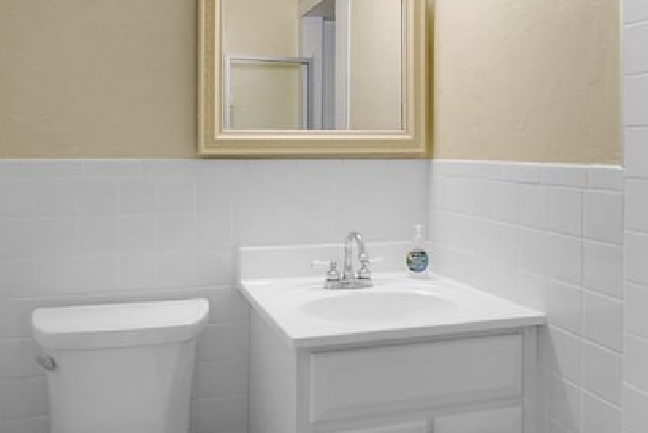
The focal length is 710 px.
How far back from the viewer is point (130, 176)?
2.14 meters

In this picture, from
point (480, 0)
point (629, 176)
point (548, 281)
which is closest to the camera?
point (629, 176)

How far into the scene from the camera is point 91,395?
73.7 inches

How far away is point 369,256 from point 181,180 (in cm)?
64

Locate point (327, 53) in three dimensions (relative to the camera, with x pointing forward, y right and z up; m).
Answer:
(2.18, 0.01, 0.50)

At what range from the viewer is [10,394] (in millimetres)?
2077

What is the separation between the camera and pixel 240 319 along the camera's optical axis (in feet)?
7.32

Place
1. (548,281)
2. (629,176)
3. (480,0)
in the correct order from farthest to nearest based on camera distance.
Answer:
(480,0), (548,281), (629,176)

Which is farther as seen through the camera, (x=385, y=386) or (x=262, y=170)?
(x=262, y=170)

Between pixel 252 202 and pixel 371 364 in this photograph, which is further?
pixel 252 202

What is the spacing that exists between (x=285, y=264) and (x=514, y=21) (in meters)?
0.98

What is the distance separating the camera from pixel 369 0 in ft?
7.46

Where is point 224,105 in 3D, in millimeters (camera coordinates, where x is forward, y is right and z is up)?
(2160, -299, 334)

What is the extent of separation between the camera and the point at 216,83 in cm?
214

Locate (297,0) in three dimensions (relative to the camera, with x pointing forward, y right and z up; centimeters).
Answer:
(220, -8, 67)

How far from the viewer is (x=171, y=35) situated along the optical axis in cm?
215

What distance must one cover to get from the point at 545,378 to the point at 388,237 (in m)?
0.79

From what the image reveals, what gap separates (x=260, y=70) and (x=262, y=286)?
0.65 m

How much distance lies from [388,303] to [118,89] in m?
1.01

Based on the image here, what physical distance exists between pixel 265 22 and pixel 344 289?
84 cm

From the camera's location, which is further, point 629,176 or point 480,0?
point 480,0

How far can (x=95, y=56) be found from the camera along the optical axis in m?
2.10

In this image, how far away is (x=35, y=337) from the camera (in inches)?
73.7
